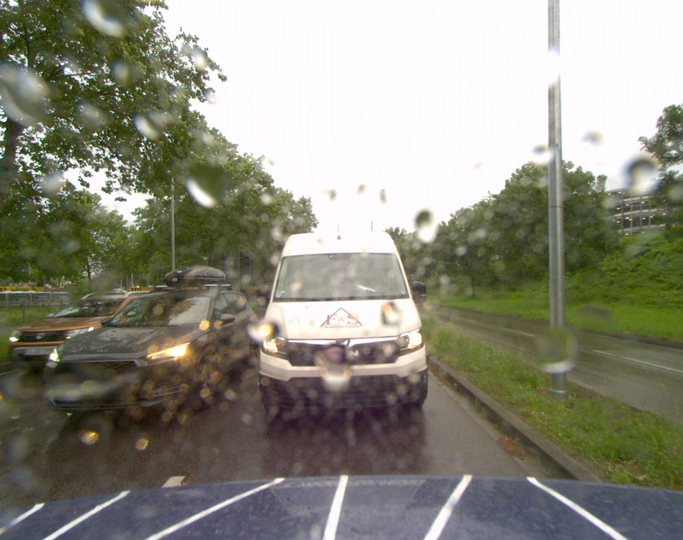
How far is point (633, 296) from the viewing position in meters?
20.9

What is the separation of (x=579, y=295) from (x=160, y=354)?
2964cm

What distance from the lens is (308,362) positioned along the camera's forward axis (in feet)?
12.3

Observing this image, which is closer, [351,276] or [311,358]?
[311,358]

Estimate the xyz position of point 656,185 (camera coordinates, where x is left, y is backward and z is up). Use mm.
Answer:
(-10547, -12371, 2769)

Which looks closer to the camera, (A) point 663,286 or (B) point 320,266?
(B) point 320,266

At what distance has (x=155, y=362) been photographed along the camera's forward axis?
4210 millimetres

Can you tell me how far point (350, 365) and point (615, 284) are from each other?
30.4m

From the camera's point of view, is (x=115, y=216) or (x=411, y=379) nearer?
(x=411, y=379)

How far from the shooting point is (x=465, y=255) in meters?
37.7

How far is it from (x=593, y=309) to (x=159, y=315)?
71.3ft

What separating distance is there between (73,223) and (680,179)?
826 inches

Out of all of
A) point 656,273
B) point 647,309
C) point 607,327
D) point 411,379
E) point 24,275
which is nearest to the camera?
point 411,379

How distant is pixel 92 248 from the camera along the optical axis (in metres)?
14.7

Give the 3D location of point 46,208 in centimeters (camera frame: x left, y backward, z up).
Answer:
(1020, -1284, 208)

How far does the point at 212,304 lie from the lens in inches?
235

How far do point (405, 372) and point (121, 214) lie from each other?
173 ft

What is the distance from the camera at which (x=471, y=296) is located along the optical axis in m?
39.6

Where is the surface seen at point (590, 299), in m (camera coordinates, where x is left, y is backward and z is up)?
(-16.88, -24.65, -2.08)

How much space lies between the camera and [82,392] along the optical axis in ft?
13.5

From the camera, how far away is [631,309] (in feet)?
62.0

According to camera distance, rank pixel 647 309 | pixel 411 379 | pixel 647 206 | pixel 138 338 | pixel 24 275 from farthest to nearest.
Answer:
1. pixel 24 275
2. pixel 647 309
3. pixel 647 206
4. pixel 138 338
5. pixel 411 379

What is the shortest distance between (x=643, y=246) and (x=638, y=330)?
68.4ft
